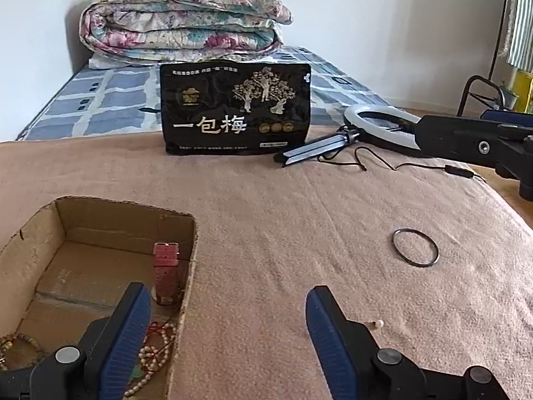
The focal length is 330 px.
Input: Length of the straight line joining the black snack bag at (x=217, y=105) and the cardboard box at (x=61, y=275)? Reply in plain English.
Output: The distance of the black snack bag at (x=217, y=105) from the cardboard box at (x=61, y=275) is about 33 centimetres.
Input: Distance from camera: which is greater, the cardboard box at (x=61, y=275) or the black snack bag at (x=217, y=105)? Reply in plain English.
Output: Between the cardboard box at (x=61, y=275) and the black snack bag at (x=217, y=105), the object deeper in the scene is the black snack bag.
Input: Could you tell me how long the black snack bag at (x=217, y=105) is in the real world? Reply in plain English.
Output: Taking its longest dimension, the black snack bag at (x=217, y=105) measures about 23 centimetres.
